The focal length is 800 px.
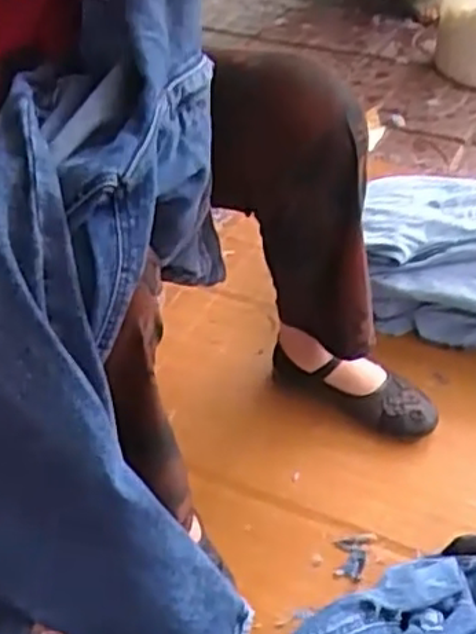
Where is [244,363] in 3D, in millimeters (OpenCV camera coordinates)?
(8, 62, 1063)

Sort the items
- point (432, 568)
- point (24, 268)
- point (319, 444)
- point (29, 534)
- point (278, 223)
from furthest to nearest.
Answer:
point (319, 444)
point (278, 223)
point (432, 568)
point (29, 534)
point (24, 268)

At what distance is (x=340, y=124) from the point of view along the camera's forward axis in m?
0.738

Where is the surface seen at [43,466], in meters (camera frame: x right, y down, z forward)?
(-0.133, 0.102, 0.551)

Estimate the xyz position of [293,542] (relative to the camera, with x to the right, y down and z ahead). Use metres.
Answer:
(0.060, 0.245, 0.867)

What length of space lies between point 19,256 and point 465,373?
690mm

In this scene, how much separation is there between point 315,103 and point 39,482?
1.344 feet

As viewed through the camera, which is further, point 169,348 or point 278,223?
point 169,348

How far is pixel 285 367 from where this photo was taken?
1.046 meters

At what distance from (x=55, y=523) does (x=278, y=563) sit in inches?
13.52

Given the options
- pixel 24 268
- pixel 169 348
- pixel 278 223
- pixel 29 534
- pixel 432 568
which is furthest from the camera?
pixel 169 348

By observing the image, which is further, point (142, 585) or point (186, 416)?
point (186, 416)

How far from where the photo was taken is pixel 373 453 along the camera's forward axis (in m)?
0.938

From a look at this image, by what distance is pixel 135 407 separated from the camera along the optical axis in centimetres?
60.1

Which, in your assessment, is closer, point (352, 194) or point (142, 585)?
point (142, 585)

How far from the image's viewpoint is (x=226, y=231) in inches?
49.83

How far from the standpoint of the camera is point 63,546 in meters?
0.589

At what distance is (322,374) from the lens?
96.4 centimetres

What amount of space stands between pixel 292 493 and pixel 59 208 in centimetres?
50.6

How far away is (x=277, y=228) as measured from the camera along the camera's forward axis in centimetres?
84.4

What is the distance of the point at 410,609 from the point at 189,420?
1.319ft

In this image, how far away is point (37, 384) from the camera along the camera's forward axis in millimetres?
522

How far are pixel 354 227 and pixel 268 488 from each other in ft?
1.029
